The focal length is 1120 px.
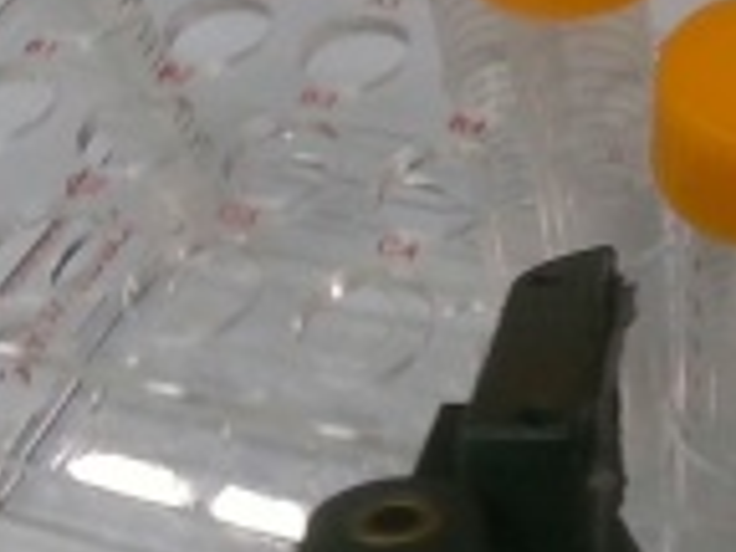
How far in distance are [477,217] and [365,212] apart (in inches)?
0.61

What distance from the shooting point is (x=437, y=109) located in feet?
0.540

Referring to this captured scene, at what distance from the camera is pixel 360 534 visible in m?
0.072

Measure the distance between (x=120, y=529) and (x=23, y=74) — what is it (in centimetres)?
8.1

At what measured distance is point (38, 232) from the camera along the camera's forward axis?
0.545 ft

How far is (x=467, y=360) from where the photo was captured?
0.444 feet

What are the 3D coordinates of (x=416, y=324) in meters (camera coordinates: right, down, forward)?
(0.006, 0.006, 0.141)

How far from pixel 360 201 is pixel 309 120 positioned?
19 millimetres

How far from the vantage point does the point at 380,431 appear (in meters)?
0.132

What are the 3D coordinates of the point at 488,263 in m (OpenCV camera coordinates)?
(0.016, -0.002, 0.144)

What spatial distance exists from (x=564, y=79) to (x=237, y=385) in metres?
0.055

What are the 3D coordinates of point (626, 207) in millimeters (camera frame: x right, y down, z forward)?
(33, -9, 138)

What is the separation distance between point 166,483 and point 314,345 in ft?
0.279

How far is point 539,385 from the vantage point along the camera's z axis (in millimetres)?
78

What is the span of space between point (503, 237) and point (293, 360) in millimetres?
31

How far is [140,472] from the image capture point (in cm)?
22.0

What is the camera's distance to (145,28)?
0.627 feet

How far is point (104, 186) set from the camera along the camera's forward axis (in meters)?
0.170
